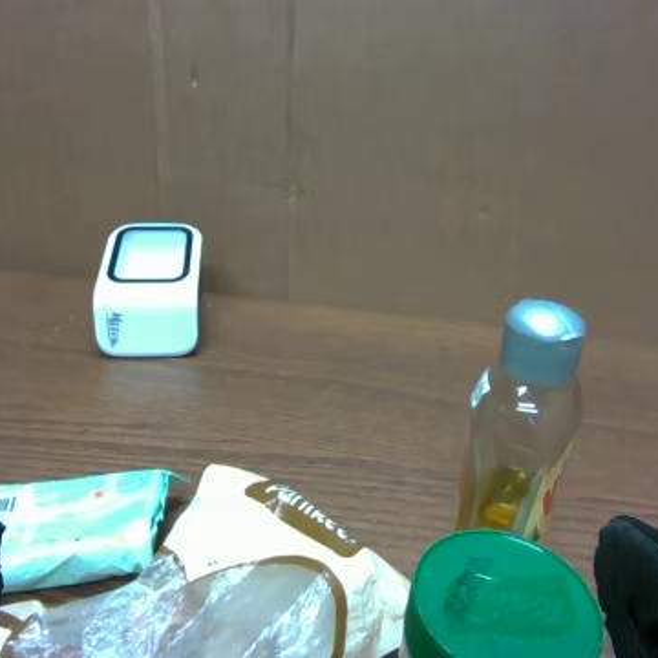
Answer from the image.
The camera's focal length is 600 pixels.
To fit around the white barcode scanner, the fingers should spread 8.7cm.
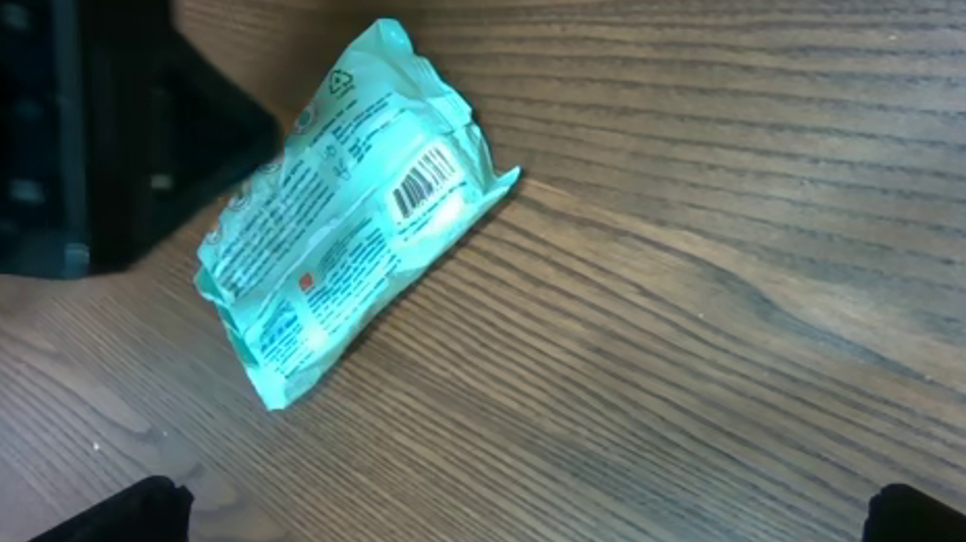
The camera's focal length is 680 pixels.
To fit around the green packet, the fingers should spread 6.3cm.
